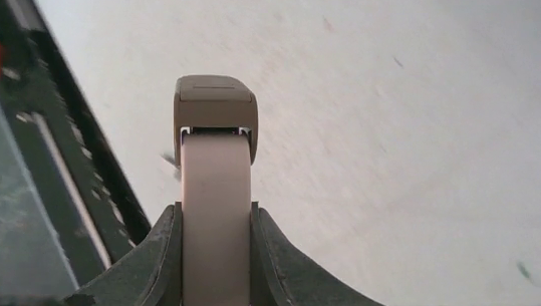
Question: The surface at x=119, y=50 is how far from the camera?
a. 8.8 inches b. 15.8 inches
Answer: b

Question: am i right that the surface at x=240, y=74 is further from camera than the surface at x=146, y=153
a. Yes b. No
Answer: b

Question: From where this photo was taken, how far away is the surface at x=29, y=111?
a. 11.7 inches b. 32.2 inches c. 19.4 inches
Answer: c

Question: Find the depth of the surface at x=78, y=265.
a. 9.9 inches b. 18.5 inches c. 64.7 inches d. 34.6 inches
Answer: b

